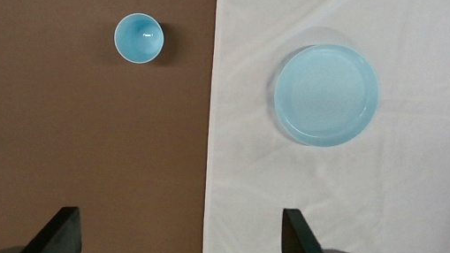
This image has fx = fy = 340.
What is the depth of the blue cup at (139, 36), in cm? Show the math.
Physical size ≈ 8.2 cm
Opposite edges: (139, 13), (139, 63)
Size in the image = 63 - 13 = 50 px
Distance = focal length · physical size / size in the image = 340 · 8.2 / 50 = 55.8 cm
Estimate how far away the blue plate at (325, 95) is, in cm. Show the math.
Physical size ≈ 18.9 cm
Opposite edges: (273, 95), (378, 95)
Size in the image = 378 - 273 = 105 px
Distance = focal length · physical size / size in the image = 340 · 18.9 / 105 = 61.2 cm
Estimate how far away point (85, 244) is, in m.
0.67
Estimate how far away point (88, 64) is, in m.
0.62
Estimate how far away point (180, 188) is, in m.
0.65
